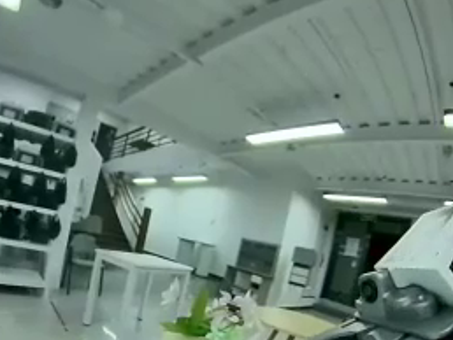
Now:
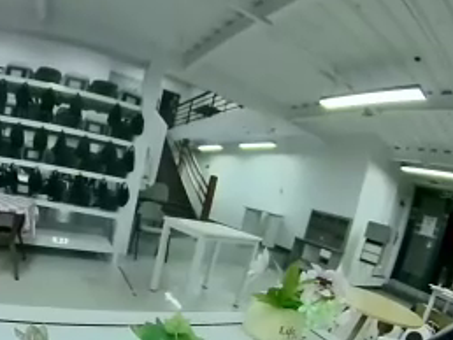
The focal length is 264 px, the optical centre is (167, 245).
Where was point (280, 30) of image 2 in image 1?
[210, 70]
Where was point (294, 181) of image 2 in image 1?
[224, 212]
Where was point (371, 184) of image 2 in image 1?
[296, 212]
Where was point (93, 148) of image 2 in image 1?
[25, 179]
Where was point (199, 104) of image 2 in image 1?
[134, 138]
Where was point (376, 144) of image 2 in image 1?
[300, 175]
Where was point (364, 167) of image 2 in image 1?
[289, 197]
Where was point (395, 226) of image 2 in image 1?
[321, 250]
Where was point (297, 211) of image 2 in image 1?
[228, 240]
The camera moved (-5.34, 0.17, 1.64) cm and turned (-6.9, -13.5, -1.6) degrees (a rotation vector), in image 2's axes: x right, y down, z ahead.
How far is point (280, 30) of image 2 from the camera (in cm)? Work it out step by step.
Match in image 1: (210, 70)
Lens distortion: too large to triangulate
Depth by eye ~ 213.5 cm
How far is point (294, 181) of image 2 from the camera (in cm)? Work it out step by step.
Match in image 1: (224, 212)
Lens distortion: too large to triangulate
Depth by eye ~ 504.1 cm
